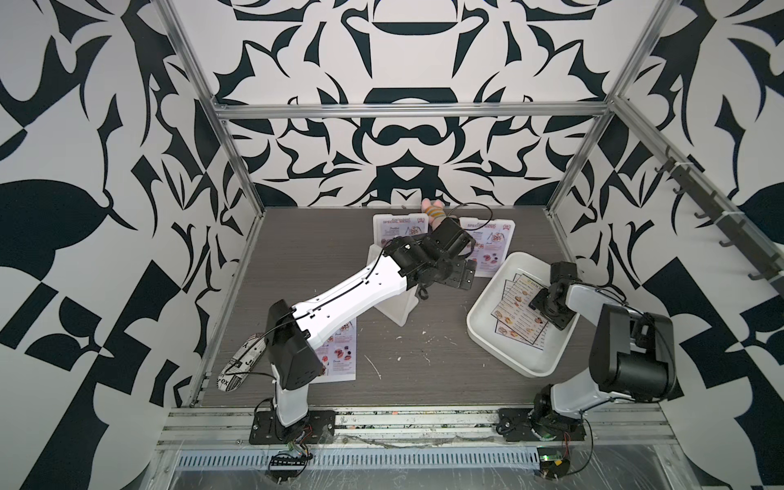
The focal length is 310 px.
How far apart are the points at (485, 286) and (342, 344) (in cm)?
45.3
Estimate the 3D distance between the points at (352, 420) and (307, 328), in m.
0.454
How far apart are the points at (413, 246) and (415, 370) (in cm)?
46.0
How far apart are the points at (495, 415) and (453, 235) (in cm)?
52.0
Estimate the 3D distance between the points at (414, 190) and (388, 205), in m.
0.123
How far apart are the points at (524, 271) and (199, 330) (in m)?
1.029
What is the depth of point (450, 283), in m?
0.667
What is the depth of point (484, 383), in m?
0.824
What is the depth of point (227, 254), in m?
1.024
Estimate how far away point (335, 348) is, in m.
0.884
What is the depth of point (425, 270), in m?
0.516
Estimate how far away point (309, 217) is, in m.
1.244
